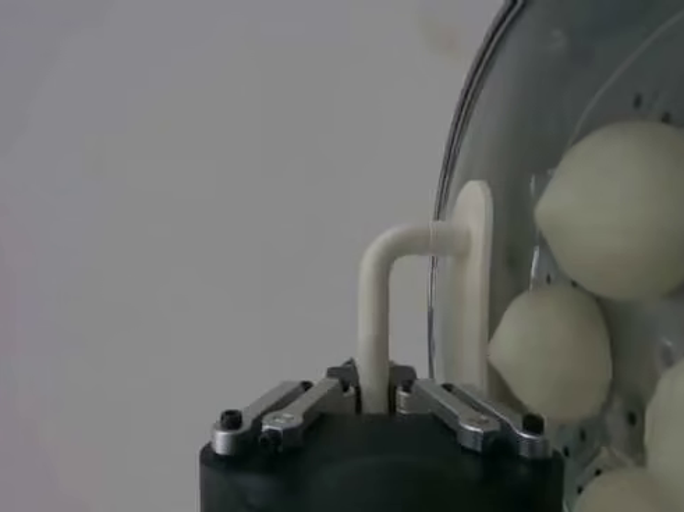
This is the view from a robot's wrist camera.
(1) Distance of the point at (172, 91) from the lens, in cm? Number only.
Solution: 53.6
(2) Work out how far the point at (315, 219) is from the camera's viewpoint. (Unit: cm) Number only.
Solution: 52.1
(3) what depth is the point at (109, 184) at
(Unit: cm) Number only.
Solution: 52.0
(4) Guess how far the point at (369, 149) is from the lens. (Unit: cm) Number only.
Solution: 53.4
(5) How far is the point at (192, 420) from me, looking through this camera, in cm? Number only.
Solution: 49.1
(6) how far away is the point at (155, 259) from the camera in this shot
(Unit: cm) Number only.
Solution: 50.7
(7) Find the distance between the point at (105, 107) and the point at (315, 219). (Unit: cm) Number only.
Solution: 27.6
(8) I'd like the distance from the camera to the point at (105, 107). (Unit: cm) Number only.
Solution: 53.4
